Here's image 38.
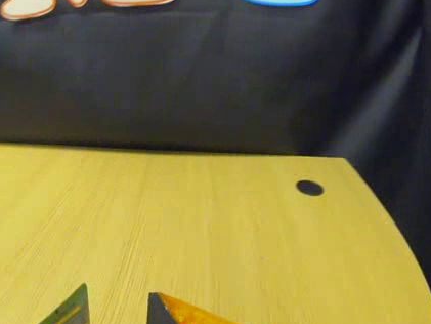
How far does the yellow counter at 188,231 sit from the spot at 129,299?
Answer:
Somewhere around 15.3 centimetres.
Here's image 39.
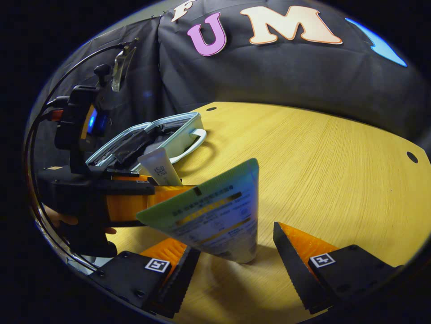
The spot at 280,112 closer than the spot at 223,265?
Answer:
No
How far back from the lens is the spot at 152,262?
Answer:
It's roughly 6.6 centimetres from the lens.
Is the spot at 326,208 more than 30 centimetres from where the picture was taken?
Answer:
No
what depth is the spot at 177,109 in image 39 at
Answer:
Roughly 111.3 centimetres from the viewpoint.
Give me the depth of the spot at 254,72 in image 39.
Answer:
50.7 centimetres, roughly.
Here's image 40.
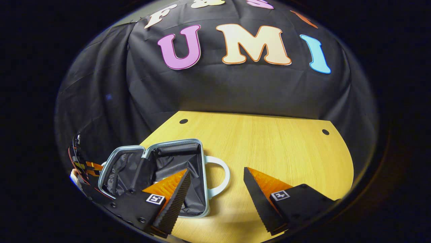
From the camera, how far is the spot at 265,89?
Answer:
Approximately 52.3 centimetres.
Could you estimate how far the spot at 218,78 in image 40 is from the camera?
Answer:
56.4 centimetres from the camera.
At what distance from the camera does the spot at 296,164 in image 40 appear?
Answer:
Somewhere near 28.3 centimetres.
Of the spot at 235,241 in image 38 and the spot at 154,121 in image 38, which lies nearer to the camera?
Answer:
Should be the spot at 235,241 in image 38.
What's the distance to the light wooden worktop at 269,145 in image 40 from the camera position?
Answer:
The camera is 39.5 centimetres from the light wooden worktop at 269,145 in image 40.
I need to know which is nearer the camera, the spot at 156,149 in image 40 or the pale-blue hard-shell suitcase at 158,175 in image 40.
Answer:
Closer: the pale-blue hard-shell suitcase at 158,175 in image 40
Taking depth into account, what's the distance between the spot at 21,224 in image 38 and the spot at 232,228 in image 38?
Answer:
I get 31.8 centimetres.
